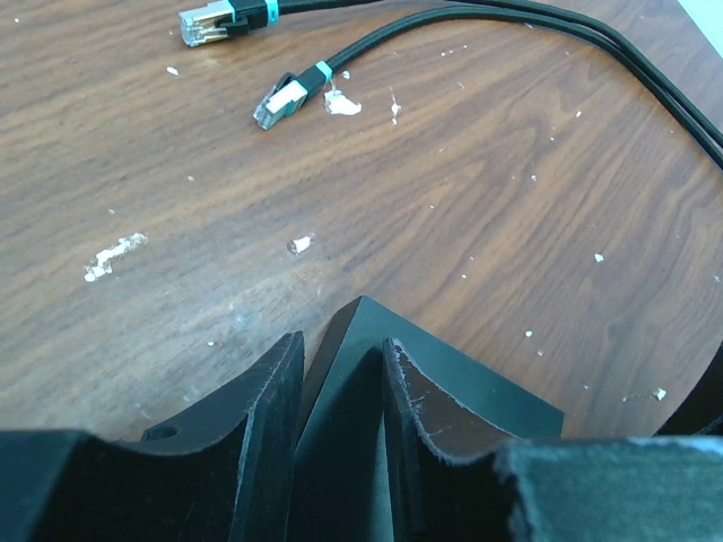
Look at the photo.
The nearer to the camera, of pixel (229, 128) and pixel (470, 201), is pixel (229, 128).
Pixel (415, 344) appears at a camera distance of 16 cm.
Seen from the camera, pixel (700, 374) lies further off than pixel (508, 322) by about 5 cm.
